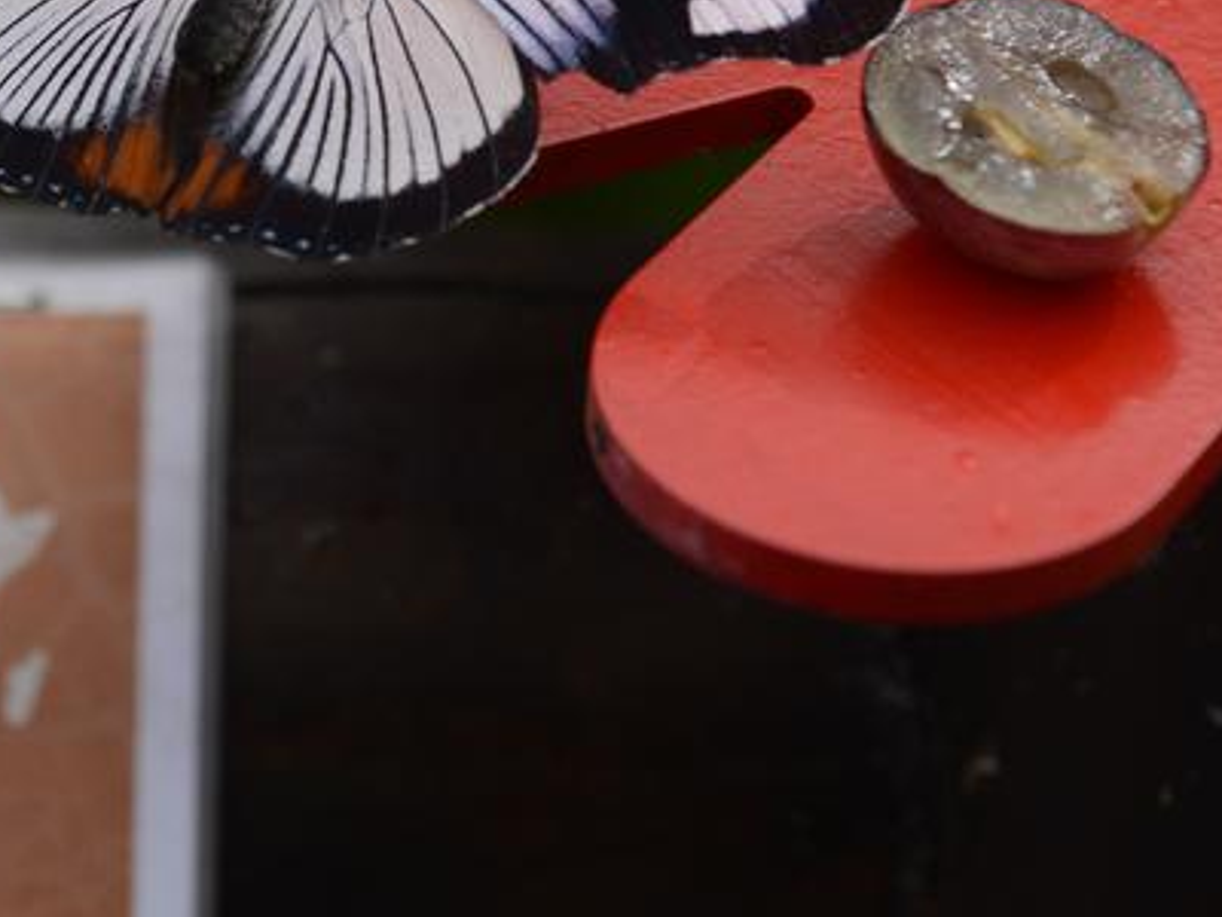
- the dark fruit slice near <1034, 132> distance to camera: 13.3 in
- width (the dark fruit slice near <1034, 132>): 1.0 in
